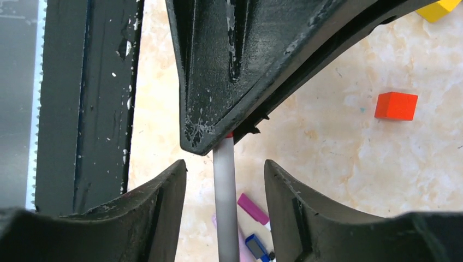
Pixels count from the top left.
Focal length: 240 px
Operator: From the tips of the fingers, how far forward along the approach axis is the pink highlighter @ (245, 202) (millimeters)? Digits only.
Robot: 30
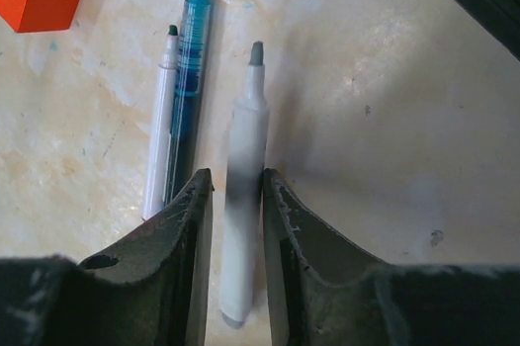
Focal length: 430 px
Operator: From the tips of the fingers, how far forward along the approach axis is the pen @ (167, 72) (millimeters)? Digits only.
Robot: 36
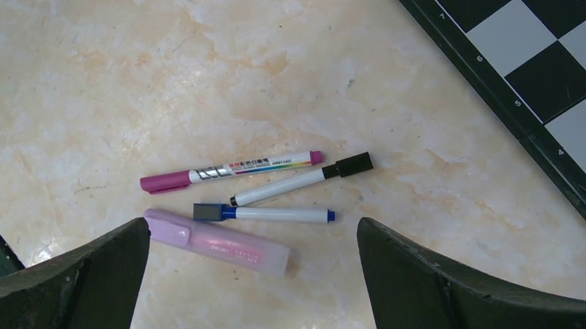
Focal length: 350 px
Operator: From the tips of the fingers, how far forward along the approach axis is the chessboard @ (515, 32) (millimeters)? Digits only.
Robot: 121
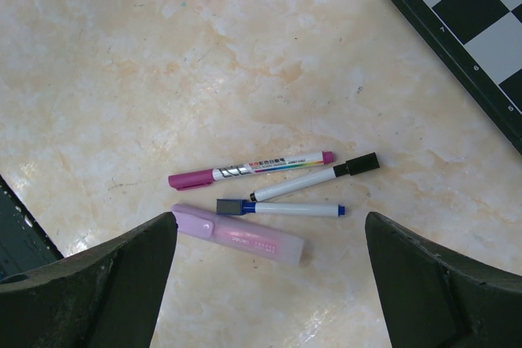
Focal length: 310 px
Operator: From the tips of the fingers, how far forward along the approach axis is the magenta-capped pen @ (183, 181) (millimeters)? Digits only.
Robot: 90
